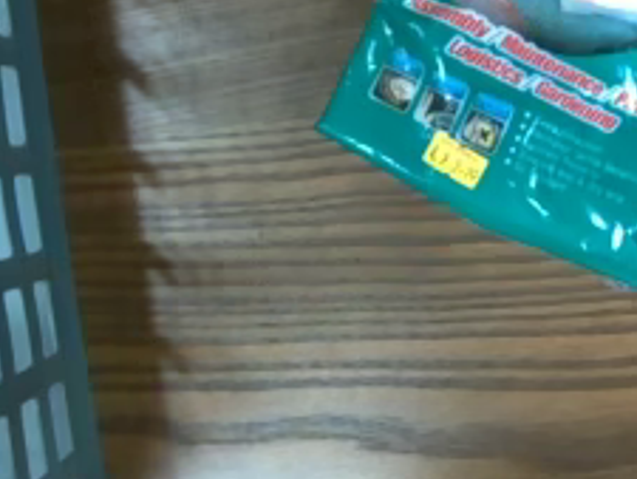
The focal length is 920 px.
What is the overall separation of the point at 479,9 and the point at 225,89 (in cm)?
10.7

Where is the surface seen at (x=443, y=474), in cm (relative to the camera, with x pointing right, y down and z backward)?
(5.0, 9.5, -36.8)

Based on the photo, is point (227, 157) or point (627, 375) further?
point (227, 157)

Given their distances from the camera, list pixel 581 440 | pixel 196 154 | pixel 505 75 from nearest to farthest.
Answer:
pixel 505 75, pixel 581 440, pixel 196 154

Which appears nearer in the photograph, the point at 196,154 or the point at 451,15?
the point at 451,15

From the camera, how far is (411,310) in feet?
1.198

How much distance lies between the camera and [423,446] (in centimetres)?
36.9

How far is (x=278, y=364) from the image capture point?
1.246 feet

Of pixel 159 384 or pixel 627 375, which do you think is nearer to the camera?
pixel 627 375

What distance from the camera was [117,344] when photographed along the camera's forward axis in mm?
394

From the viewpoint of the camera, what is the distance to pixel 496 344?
359 mm

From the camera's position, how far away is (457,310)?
36.1cm

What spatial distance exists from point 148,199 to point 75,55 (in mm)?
62

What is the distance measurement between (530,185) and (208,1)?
0.143 metres

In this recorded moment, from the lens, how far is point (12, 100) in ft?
1.108

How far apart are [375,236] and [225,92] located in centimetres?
8.0

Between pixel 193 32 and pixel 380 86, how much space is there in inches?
3.31

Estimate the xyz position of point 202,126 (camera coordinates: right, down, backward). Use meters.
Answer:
(-0.042, -0.044, -0.378)

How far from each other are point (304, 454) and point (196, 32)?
17.1cm

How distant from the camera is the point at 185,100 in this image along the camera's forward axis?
379mm

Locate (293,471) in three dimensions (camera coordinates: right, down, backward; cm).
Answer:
(-0.9, 9.4, -38.2)

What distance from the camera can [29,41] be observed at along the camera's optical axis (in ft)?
1.202

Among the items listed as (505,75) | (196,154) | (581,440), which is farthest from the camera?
(196,154)
